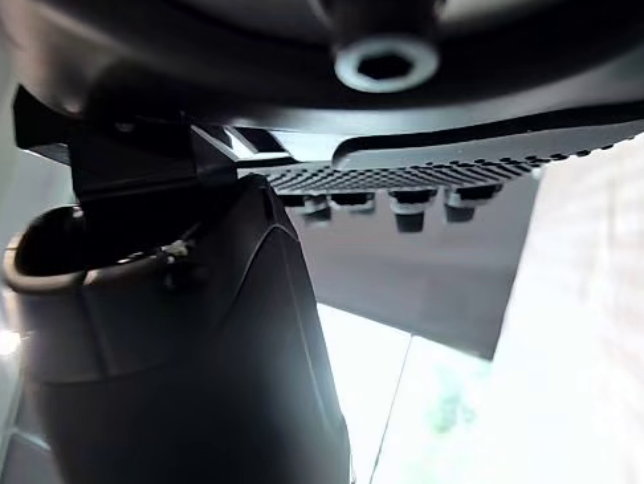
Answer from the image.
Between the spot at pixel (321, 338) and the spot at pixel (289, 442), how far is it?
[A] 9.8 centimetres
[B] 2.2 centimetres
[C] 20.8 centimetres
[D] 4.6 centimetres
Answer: B
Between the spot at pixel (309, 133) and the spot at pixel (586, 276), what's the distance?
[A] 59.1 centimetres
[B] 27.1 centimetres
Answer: A
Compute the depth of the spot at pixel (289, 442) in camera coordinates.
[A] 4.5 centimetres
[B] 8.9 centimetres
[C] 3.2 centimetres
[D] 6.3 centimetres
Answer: D
